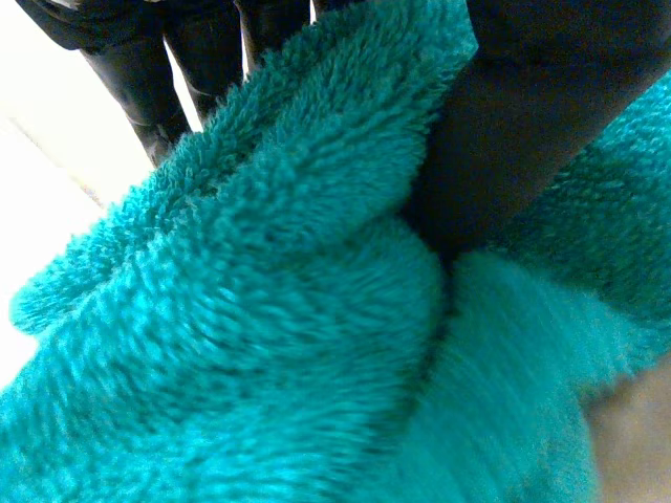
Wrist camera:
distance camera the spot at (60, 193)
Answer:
0.443 m.
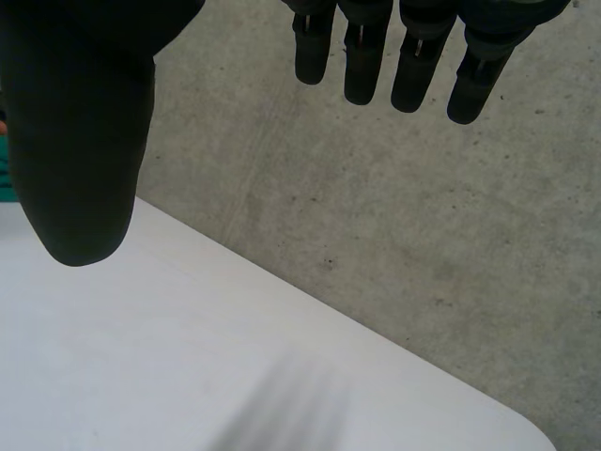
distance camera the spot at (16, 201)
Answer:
0.552 m.
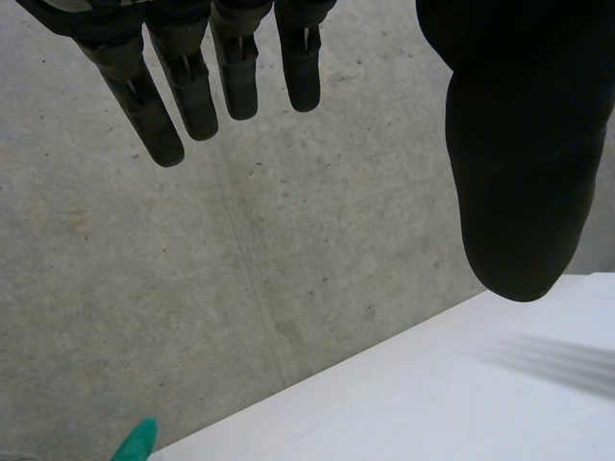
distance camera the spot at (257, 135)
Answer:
0.737 m.
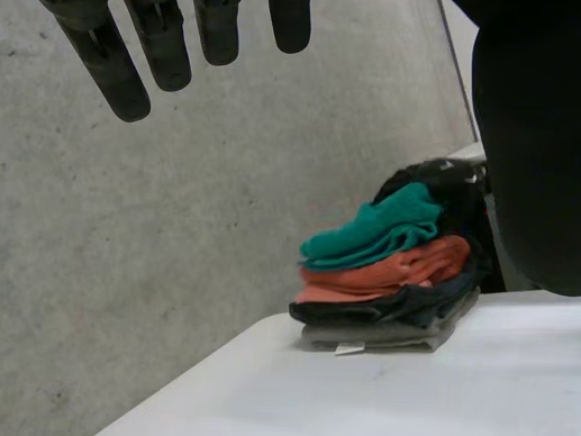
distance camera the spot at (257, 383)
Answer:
0.628 m.
